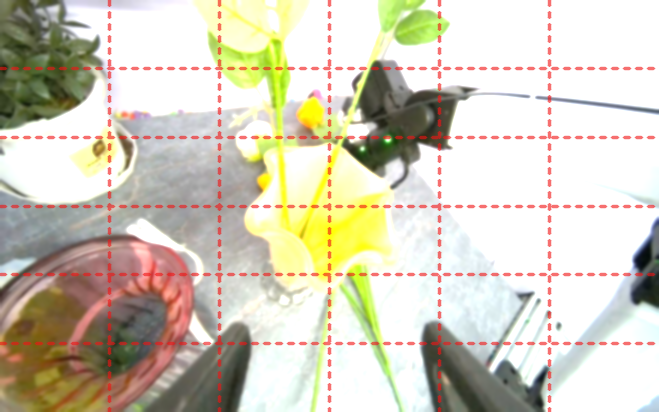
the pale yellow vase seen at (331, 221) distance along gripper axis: 18.3 centimeters
